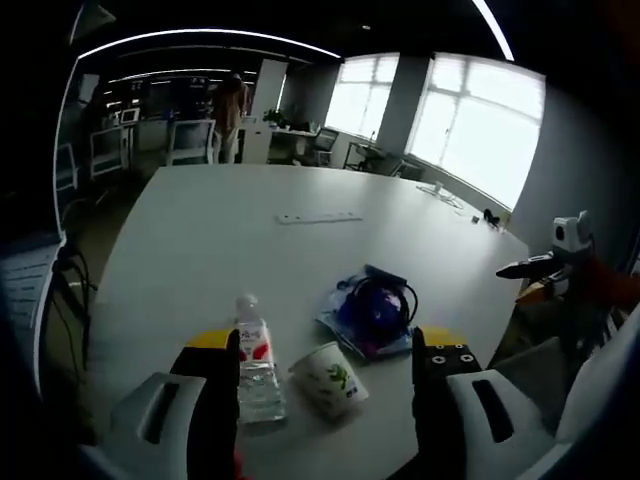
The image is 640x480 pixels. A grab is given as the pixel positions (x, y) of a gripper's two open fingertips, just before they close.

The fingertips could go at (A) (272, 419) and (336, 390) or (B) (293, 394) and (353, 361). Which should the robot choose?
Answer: B

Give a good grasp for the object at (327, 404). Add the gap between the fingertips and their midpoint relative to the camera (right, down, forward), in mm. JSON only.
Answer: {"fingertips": [[295, 394], [352, 365]], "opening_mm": 83, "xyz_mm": [0, 164, 205]}

